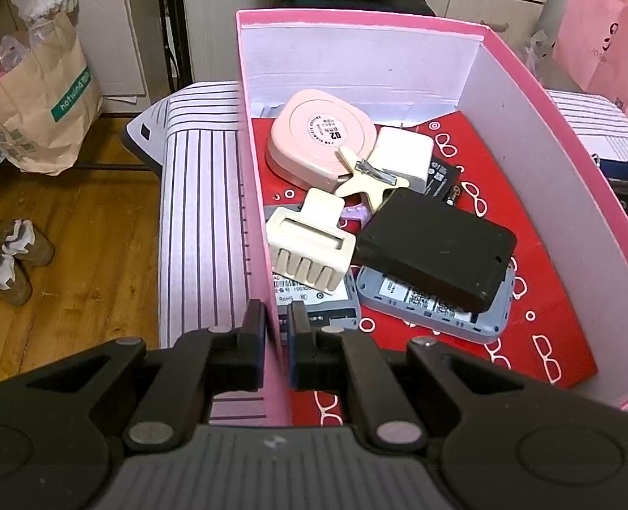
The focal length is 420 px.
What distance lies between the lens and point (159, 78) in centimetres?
122.1

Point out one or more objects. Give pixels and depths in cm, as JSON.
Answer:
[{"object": "pink box", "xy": [550, 128], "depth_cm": 24.8}]

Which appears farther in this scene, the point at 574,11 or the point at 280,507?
the point at 574,11

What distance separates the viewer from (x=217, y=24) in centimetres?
93.1

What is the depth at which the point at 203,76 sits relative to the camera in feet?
3.493

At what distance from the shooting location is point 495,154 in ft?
1.038

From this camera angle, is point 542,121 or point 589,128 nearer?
point 542,121

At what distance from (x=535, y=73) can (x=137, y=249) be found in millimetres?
1249

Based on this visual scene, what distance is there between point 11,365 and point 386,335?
968 millimetres

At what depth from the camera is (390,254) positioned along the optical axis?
244 mm

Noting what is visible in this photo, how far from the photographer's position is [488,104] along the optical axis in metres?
0.312

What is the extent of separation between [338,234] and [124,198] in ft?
3.320

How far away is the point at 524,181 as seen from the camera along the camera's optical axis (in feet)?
0.937

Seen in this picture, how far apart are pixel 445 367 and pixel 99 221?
45.12 inches

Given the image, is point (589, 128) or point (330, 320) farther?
point (589, 128)

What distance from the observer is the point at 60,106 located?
0.827 metres

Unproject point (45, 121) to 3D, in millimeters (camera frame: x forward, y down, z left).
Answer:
(798, -300, 620)

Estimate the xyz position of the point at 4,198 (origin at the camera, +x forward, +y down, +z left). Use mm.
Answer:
(1044, -153, 951)
